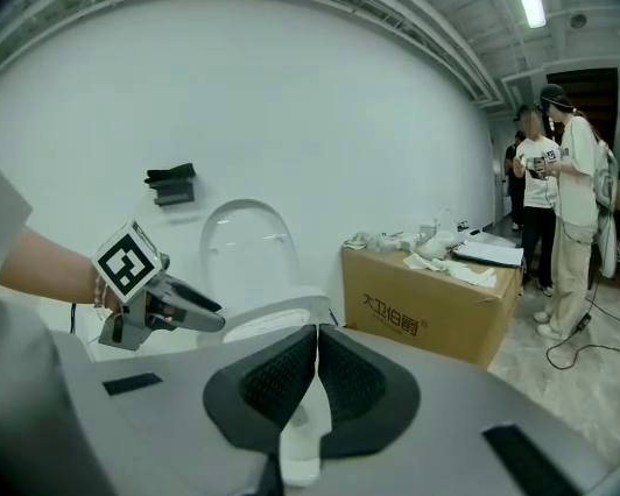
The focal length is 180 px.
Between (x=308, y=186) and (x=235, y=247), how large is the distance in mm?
489

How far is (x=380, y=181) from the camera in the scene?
107.1cm

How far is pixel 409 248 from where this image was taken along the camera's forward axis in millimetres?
822

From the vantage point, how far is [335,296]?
3.560 ft

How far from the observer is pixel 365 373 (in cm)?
7.0

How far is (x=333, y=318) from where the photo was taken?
43.76 inches

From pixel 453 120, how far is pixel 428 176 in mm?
1101

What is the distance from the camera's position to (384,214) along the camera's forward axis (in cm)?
113.0

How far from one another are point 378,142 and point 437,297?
1.027 metres

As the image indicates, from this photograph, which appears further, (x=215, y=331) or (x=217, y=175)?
(x=217, y=175)

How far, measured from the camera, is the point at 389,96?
0.992m

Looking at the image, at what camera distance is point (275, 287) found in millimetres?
690

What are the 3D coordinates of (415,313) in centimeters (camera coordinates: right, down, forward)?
(39.6, 25.6, 58.7)

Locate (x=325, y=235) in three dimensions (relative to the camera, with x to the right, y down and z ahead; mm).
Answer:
(88, -68, 981)

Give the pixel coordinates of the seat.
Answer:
(279,314)

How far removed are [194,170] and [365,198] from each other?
0.941 meters

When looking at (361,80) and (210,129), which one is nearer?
(210,129)

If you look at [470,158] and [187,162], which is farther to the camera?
[470,158]
